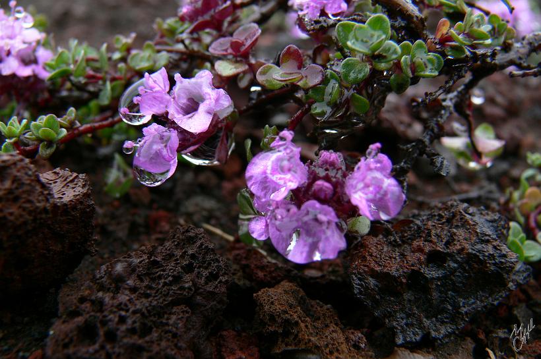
- width of the flower cluster at 316,197: 2.0 cm
- the porous lava rock at 146,304 longest dimension: 2.7 cm
- the purple flower at 301,231 max extent: 1.3 cm
